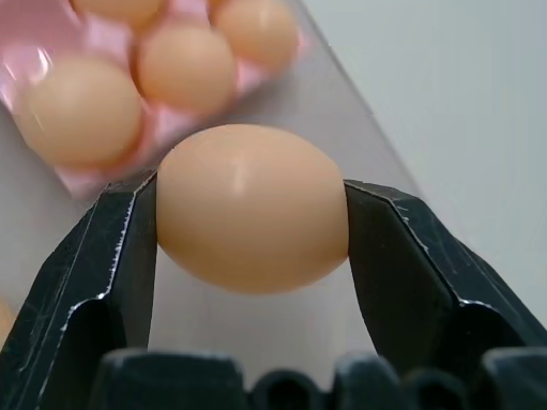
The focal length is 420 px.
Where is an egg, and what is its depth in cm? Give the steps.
Position in the image: (252, 206)
Edge pixels: (156, 209), (347, 209)
Span in the image = 347 - 156 = 191 px
Physical span ~ 4.3 cm
Distance from the camera = focal length * physical span / span in the image = 420 * 4.3 / 191 = 9.5 cm
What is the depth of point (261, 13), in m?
0.188
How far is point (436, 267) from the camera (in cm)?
6.4
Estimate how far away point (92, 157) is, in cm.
14.5
